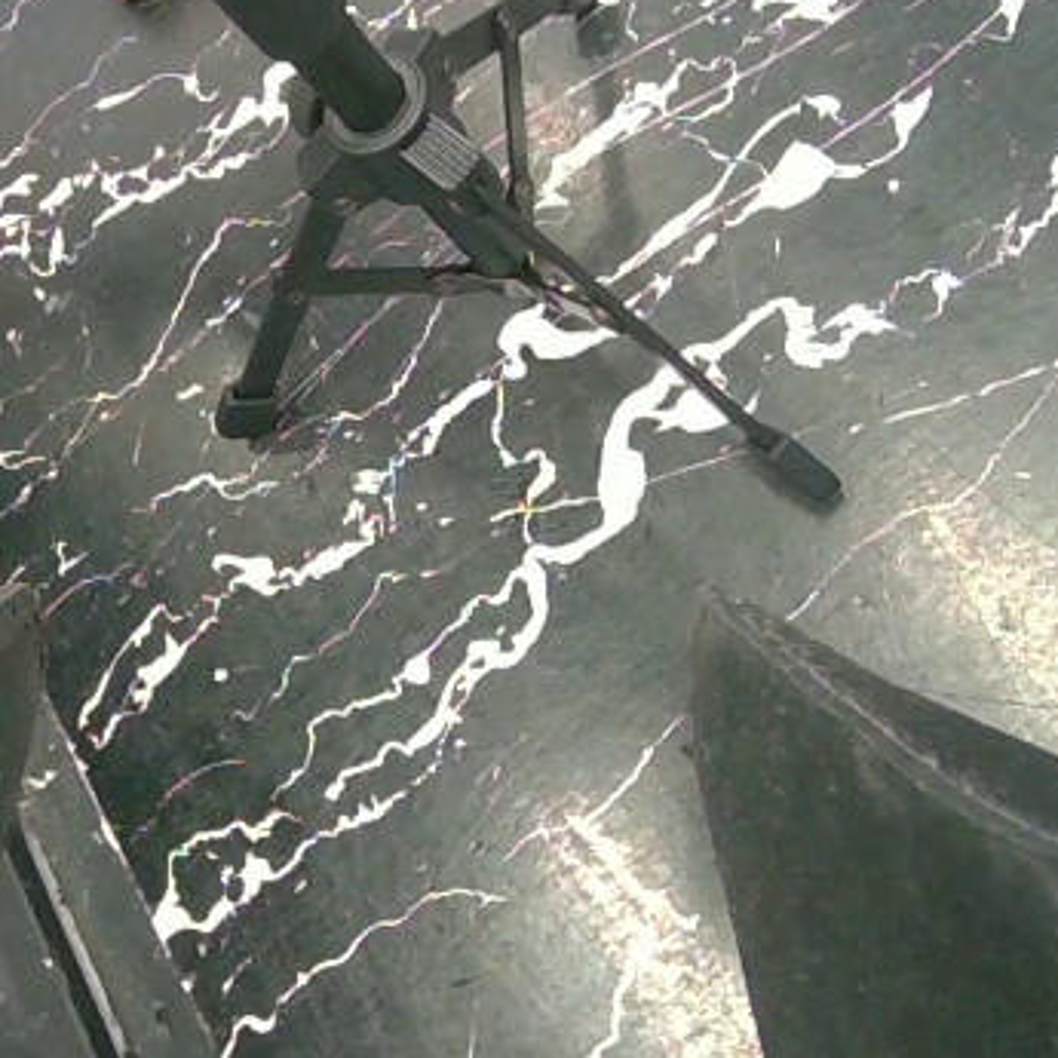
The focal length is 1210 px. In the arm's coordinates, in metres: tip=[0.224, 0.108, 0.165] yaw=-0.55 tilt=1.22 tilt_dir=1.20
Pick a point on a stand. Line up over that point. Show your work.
Stand: at (384, 139)
Where the gripper would land: (646, 727)
Error right in the image ≈ -0.019 m
Error up in the image ≈ 0.104 m
Image right, in the arm's axes = (cos(yaw), sin(yaw)) = (cos(-0.55), sin(-0.55)) = (0.853, -0.523)
Image up, in the arm's axes = (-sin(yaw), cos(yaw)) = (0.523, 0.853)
Move = error right × image right + error up × image up = -0.019 × (0.853, -0.523) + 0.104 × (0.523, 0.853) = (0.038, 0.099) m
Goal = tip + move = (0.224, 0.108) + (0.038, 0.099) = (0.262, 0.207) m
Distance to move = √(0.038² + 0.099²) = 0.106 m
Lined up before the move (within 0.02 m)? 0.106 ≥ 0.02, so no
